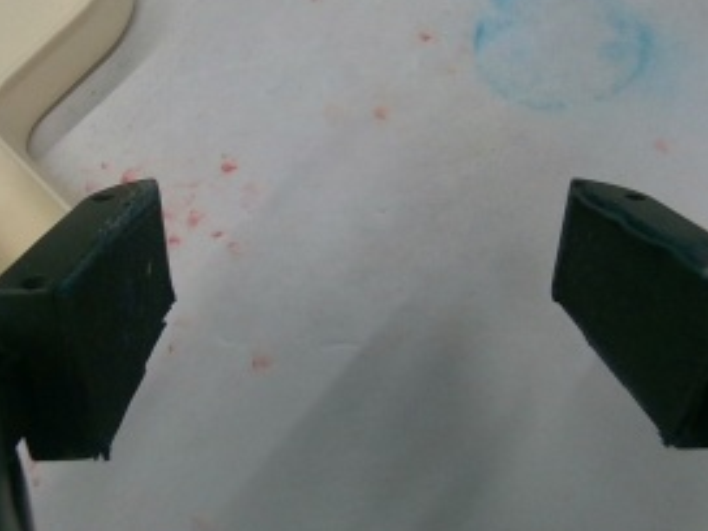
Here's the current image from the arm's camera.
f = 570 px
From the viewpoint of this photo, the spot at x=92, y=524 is 12.9 centimeters away.
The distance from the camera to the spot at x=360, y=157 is 15.3 centimeters.
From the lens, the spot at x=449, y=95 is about 15.4 centimeters away.
